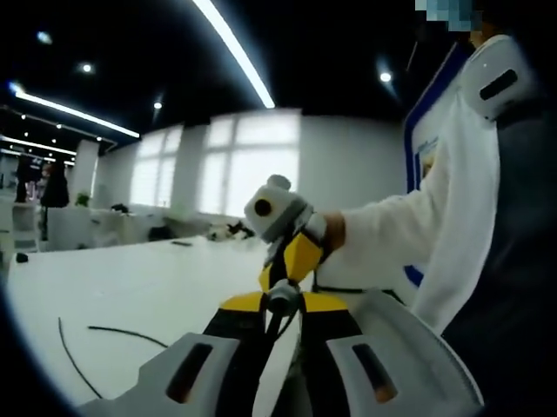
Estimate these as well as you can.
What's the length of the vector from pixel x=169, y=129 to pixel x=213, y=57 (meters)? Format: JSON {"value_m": 2.000}
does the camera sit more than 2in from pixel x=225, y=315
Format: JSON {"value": true}
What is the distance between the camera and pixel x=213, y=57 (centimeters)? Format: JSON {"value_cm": 172.4}
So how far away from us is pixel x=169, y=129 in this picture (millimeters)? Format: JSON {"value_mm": 3071}
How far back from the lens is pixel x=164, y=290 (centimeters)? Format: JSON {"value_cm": 52.6}
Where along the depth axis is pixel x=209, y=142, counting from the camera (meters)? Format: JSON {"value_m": 2.859}
